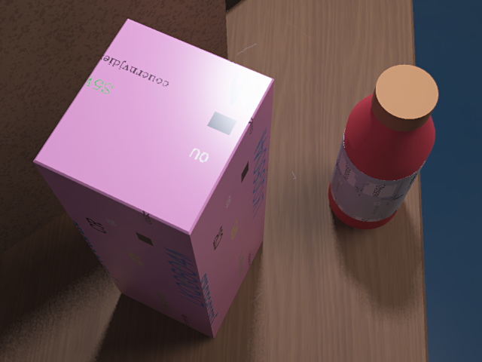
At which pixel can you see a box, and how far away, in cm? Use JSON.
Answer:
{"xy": [166, 172], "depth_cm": 25.4}

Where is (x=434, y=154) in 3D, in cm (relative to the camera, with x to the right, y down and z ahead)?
(34.8, -4.7, 125.8)

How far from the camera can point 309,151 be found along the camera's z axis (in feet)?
1.556

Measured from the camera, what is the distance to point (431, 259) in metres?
1.182

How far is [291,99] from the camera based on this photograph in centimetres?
49.0

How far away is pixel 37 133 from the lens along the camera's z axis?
36.8cm

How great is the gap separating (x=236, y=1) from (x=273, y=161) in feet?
0.426

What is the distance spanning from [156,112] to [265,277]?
0.664 ft

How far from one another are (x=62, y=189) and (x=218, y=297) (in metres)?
0.127

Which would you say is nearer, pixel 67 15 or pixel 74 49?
pixel 67 15

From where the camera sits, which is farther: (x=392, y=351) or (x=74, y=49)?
(x=392, y=351)

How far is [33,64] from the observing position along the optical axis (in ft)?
1.059

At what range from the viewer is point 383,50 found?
1.658 feet

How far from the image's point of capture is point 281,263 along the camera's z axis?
1.456 ft

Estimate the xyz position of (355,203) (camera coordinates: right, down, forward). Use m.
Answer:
(0.068, 0.013, 0.419)

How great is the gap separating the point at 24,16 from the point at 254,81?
0.343 ft

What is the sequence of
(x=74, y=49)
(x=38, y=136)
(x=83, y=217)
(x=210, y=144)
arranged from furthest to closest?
(x=38, y=136), (x=74, y=49), (x=83, y=217), (x=210, y=144)

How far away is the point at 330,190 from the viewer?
450 mm
